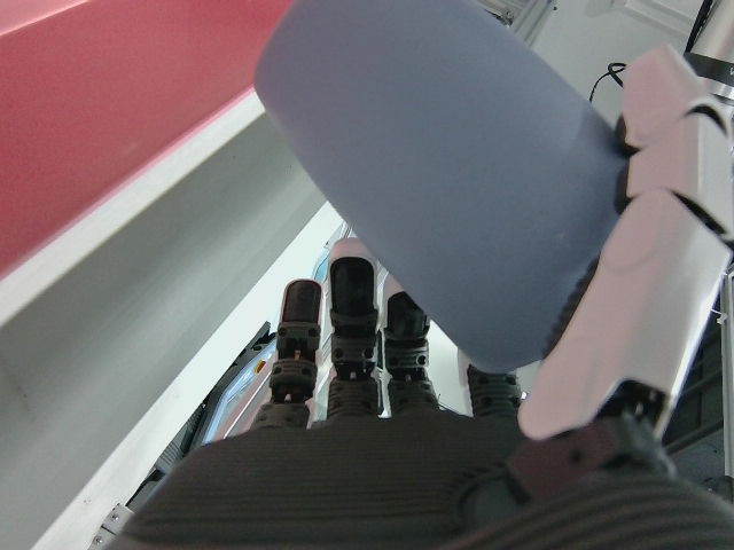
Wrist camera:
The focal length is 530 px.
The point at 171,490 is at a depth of 8.8 centimetres.
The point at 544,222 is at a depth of 10.8 centimetres.
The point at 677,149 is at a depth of 8.5 centimetres.
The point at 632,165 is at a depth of 9.0 centimetres.
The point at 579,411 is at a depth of 7.3 centimetres.
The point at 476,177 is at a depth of 11.0 centimetres.
